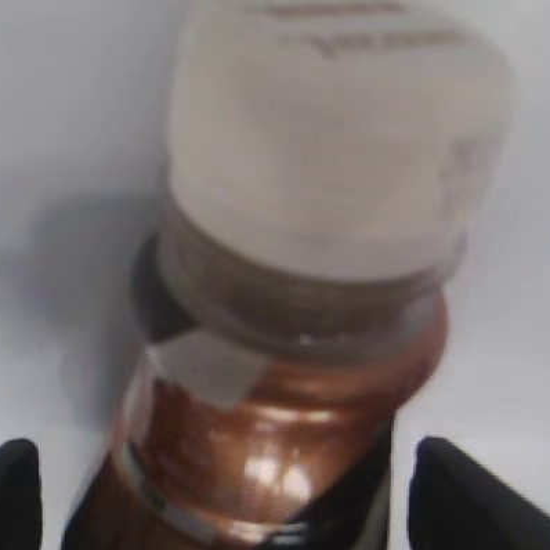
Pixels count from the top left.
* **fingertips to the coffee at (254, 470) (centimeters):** 4
